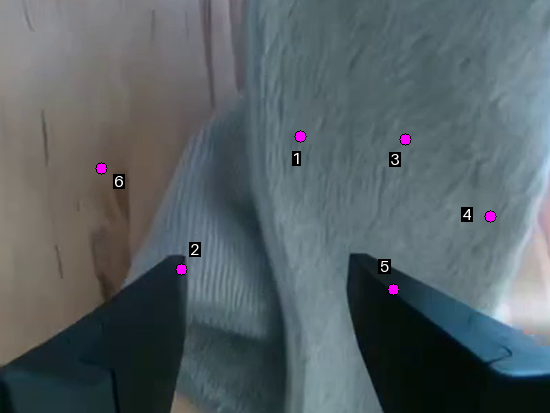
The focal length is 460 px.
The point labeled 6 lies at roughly 14.6 cm from the camera.
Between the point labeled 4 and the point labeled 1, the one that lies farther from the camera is the point labeled 4.
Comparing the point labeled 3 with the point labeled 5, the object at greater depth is the point labeled 3.
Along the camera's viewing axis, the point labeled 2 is 9.5 cm out.
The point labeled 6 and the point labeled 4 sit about 13.1 cm from each other.
